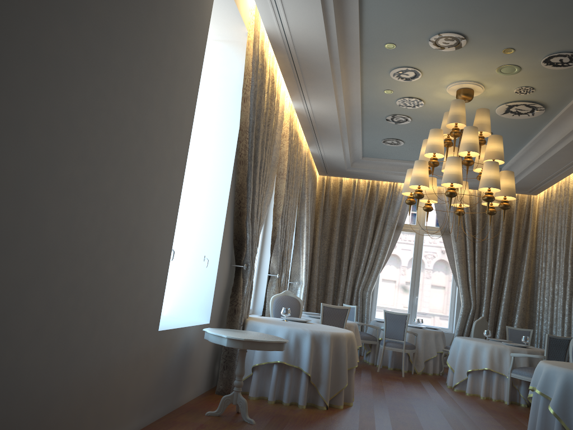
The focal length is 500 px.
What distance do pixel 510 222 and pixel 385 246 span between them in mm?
2905

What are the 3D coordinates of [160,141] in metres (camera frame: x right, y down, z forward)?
(-0.95, -0.55, 3.72)

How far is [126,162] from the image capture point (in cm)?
326

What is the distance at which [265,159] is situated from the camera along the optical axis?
6.43 metres

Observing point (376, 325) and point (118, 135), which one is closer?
point (118, 135)

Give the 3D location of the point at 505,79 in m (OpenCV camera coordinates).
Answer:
(2.87, -1.78, 6.51)

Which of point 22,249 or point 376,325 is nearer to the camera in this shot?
point 22,249

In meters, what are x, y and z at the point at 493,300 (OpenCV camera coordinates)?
(4.55, 1.89, 10.89)

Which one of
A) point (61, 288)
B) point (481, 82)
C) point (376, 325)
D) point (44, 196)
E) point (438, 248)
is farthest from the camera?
point (438, 248)

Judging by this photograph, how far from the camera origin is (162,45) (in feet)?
11.8

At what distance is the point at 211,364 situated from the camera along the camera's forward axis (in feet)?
18.5

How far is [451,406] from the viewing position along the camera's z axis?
660cm

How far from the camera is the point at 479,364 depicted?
7.75m

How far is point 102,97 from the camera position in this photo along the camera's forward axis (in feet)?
9.52

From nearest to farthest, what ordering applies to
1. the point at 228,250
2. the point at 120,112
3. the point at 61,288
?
1. the point at 61,288
2. the point at 120,112
3. the point at 228,250

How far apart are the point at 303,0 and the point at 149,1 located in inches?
79.9

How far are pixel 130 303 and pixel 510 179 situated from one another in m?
5.02

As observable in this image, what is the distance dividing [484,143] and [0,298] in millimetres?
6144

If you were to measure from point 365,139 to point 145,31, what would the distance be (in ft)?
22.4

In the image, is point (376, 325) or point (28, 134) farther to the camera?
point (376, 325)

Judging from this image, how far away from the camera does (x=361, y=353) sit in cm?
1109

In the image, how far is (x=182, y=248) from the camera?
5585mm

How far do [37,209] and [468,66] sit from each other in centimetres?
556
